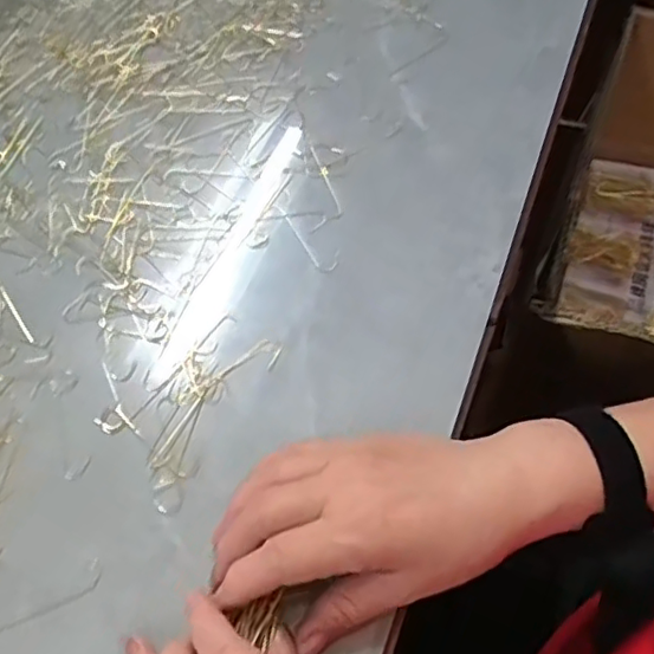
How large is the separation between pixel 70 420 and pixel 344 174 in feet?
0.725

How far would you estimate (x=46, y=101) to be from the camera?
50.7cm

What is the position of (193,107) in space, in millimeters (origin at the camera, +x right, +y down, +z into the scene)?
(-94, -156, 497)

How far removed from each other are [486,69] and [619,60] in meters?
0.218

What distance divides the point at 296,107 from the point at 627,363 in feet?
0.946

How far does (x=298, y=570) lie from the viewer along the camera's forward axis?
0.299 meters

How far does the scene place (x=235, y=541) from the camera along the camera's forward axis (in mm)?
320

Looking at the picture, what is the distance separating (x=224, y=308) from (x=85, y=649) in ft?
0.613

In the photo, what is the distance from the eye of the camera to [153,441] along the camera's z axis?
0.377 metres

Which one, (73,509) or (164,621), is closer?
(164,621)

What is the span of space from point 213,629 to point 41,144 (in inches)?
13.82

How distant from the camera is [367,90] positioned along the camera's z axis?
487 millimetres

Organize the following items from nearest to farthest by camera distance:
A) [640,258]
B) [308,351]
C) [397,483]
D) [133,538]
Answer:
[397,483] → [133,538] → [308,351] → [640,258]

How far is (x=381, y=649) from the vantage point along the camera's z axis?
1.070 feet

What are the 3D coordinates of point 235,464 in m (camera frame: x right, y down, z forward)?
(-0.047, 0.071, 0.368)

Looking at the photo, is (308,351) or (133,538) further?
(308,351)

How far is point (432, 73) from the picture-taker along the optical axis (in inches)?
19.18

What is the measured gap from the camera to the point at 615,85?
659 mm

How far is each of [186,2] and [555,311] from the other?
1.222 ft

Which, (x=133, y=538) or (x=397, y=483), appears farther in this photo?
(x=133, y=538)

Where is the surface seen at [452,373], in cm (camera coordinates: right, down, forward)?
(7.0, 2.6, 38.6)

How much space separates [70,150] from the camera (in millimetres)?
485

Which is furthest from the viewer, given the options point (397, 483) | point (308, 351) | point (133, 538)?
point (308, 351)
